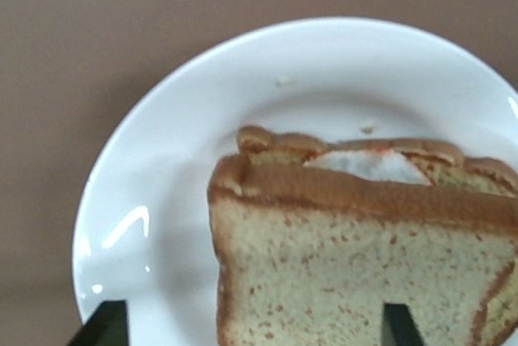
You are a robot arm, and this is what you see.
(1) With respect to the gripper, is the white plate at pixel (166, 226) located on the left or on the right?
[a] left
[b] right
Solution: a
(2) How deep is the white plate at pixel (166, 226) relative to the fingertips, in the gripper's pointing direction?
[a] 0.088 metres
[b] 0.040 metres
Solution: a
